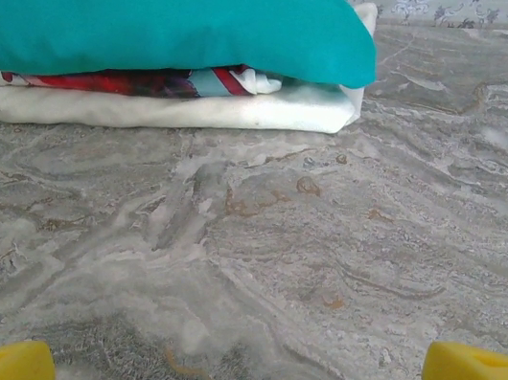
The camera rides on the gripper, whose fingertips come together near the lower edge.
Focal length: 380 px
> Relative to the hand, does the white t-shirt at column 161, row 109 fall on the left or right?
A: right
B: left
B
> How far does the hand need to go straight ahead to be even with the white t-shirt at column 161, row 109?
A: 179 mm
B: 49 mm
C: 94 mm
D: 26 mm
A
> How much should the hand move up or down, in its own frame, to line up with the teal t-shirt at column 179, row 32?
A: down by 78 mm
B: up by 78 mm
B
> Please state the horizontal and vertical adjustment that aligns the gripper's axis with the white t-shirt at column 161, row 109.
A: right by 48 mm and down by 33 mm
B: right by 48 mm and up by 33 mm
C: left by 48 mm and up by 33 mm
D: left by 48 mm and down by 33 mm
C
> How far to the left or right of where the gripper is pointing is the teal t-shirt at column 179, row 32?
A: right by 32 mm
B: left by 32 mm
B
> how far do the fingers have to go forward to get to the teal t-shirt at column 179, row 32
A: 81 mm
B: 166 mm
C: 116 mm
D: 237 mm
B
